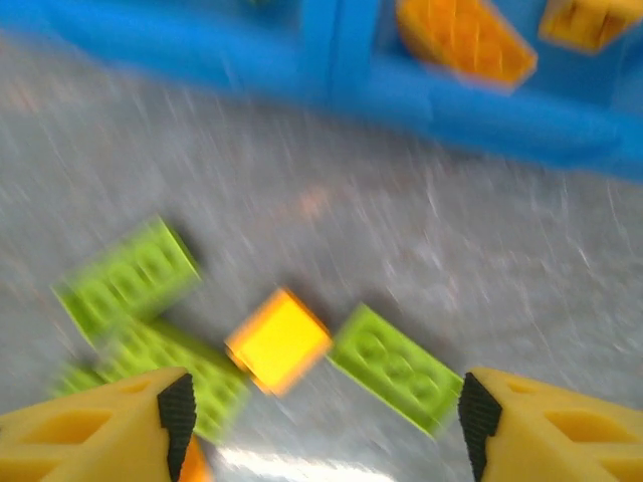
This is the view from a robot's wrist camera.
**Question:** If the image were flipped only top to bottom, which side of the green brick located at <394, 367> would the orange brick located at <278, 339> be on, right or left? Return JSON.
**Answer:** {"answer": "left"}

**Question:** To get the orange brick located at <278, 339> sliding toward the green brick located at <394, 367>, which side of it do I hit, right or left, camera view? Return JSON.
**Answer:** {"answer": "left"}

